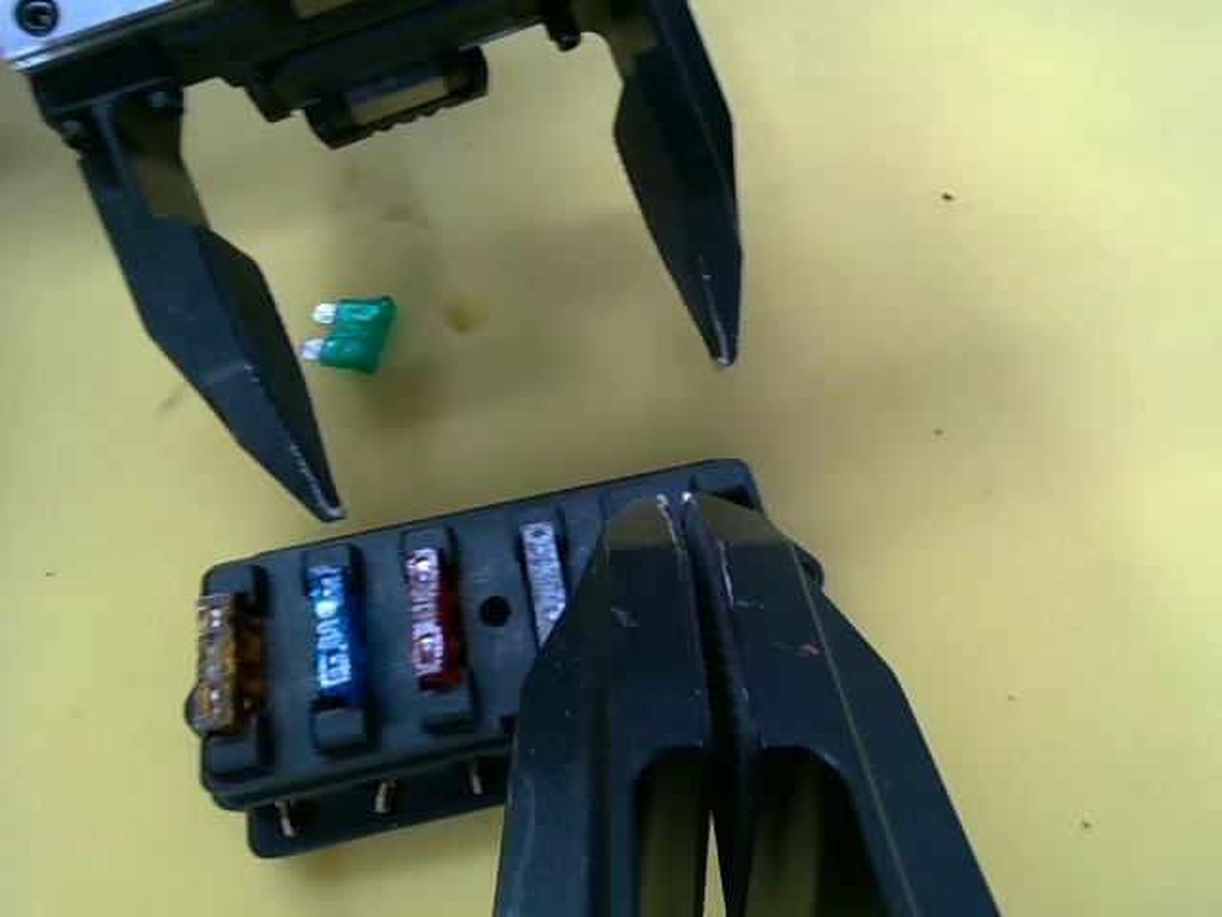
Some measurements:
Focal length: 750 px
Say which is nearer to the lens: the yellow fuse seen at <226, 696> or the green fuse seen at <358, 323>. Answer: The yellow fuse.
How long is the yellow fuse seen at <226, 696>, as best you can tell? (in cm) Answer: About 1.9 cm.
The blue fuse seen at <333, 602> is how far from the camera? (in cm) Answer: About 11.1 cm.
For this image, determine the depth of the small black slotted fuse box. (in cm) Answer: About 11.1 cm.
